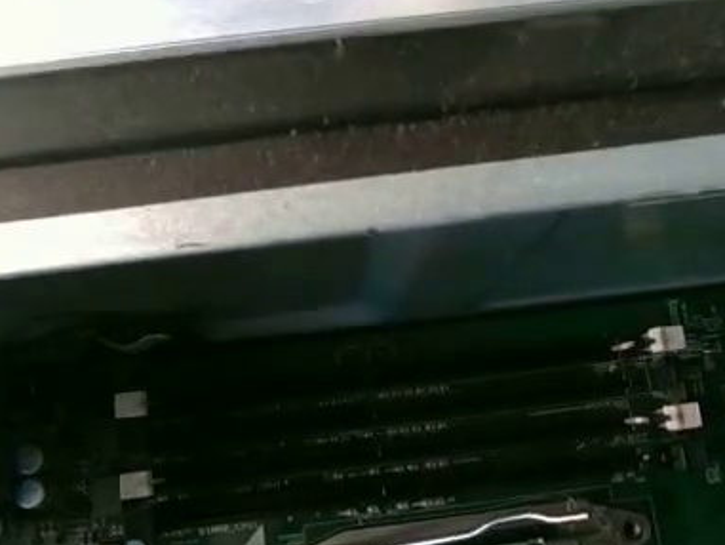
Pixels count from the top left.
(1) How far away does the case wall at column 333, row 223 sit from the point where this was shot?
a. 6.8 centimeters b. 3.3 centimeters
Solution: a. 6.8 centimeters
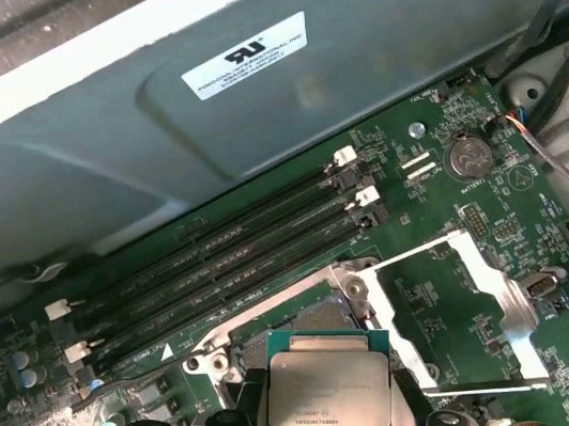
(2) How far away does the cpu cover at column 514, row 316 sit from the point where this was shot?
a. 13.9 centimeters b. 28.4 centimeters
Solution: a. 13.9 centimeters
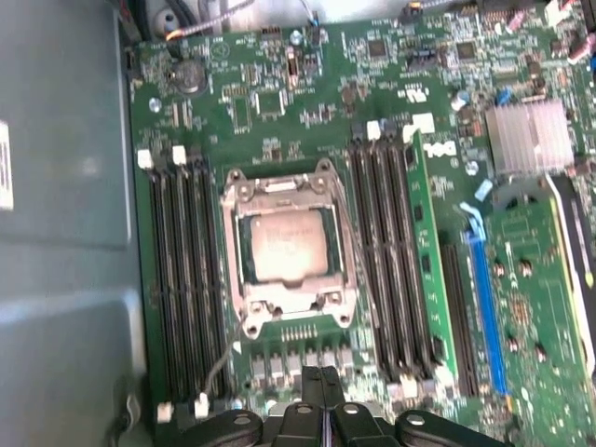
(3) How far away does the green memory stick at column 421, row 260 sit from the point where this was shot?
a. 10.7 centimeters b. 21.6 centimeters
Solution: b. 21.6 centimeters
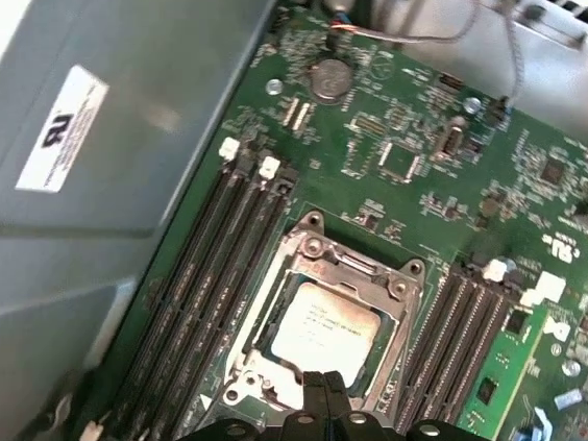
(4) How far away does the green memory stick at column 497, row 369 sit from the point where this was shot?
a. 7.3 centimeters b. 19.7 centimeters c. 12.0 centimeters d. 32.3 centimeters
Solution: b. 19.7 centimeters
